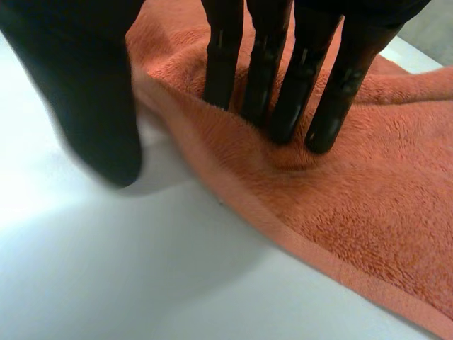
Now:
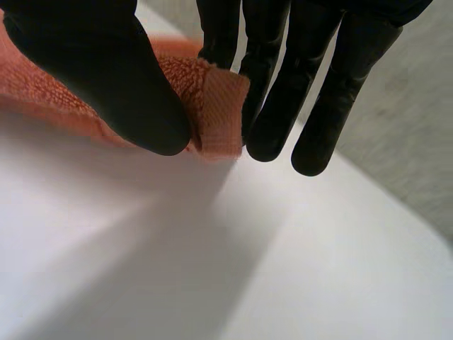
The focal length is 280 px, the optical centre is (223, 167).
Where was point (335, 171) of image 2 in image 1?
out of view
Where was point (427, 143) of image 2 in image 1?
out of view
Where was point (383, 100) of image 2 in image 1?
out of view
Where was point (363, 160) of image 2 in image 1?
out of view
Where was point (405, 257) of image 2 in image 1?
out of view
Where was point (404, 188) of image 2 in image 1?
out of view
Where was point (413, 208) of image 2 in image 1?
out of view
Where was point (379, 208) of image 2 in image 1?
out of view
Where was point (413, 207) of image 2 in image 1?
out of view
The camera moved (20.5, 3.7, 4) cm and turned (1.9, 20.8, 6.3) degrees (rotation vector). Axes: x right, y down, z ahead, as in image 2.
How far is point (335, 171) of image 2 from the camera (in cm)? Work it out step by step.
Same point in image 1: out of view, so can't triangulate
Depth by eye ≈ 46.1 cm
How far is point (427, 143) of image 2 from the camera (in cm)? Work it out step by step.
Same point in image 1: out of view, so can't triangulate
Depth by eye ≈ 47.8 cm
